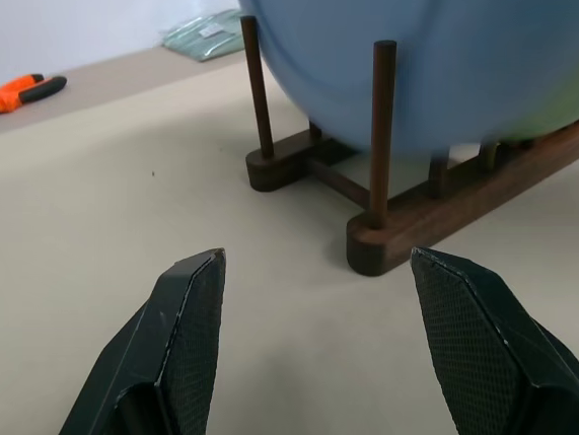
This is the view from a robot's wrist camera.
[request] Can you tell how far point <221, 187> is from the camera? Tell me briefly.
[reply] Roughly 257 mm from the viewpoint.
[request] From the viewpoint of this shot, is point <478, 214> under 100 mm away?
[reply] no
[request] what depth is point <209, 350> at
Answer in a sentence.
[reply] The depth is 82 mm.
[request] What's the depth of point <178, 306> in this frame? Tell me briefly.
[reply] Roughly 69 mm from the viewpoint.
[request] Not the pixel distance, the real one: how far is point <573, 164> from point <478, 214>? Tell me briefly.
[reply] Just about 85 mm.
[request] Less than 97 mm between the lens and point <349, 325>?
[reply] no
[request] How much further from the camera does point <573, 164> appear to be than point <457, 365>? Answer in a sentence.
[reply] Point <573, 164> is farther by 162 mm.
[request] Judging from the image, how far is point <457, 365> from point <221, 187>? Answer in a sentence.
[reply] They're about 201 mm apart.
